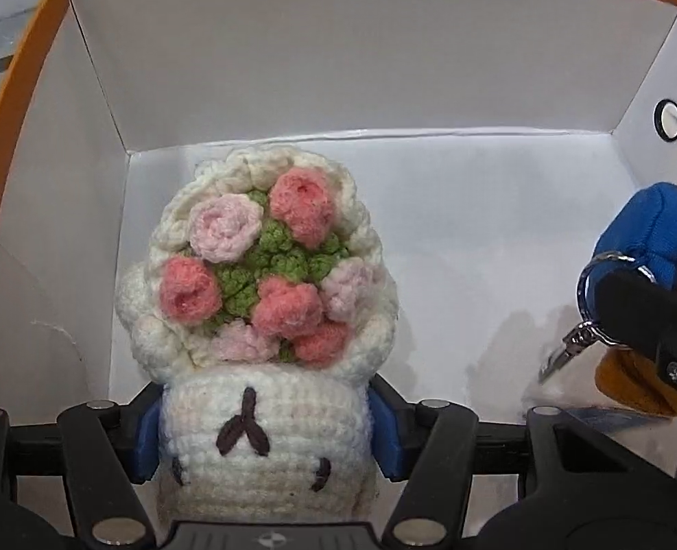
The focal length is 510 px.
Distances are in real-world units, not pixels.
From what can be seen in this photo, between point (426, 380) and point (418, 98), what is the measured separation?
13.3 centimetres

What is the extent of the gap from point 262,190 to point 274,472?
62 millimetres

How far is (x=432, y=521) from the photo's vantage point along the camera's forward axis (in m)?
0.065

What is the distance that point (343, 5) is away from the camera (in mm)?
185

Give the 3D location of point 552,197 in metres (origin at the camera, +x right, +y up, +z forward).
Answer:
(0.114, 0.040, 0.253)

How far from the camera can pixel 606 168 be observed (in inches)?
10.55

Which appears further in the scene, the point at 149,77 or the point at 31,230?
the point at 149,77

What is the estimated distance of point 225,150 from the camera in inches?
9.76

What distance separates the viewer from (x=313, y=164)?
0.119m

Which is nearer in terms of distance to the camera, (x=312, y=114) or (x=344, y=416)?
(x=344, y=416)

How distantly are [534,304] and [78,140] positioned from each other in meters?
0.207

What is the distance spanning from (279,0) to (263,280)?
128mm

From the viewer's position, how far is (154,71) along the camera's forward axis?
201 millimetres

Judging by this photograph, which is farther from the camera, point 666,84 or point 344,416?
point 666,84

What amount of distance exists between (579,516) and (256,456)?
0.211 ft

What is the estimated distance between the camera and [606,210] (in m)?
0.253

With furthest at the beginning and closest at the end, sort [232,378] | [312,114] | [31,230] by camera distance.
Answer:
1. [312,114]
2. [31,230]
3. [232,378]

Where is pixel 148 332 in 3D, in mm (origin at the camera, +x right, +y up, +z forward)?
(-46, -14, 118)

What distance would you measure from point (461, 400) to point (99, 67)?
20.7cm

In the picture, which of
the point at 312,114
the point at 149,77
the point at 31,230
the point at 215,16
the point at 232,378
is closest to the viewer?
the point at 232,378

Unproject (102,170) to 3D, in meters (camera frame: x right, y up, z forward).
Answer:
(-0.102, 0.046, 0.203)

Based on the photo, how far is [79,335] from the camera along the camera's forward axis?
0.167 m

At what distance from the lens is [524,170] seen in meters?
0.260
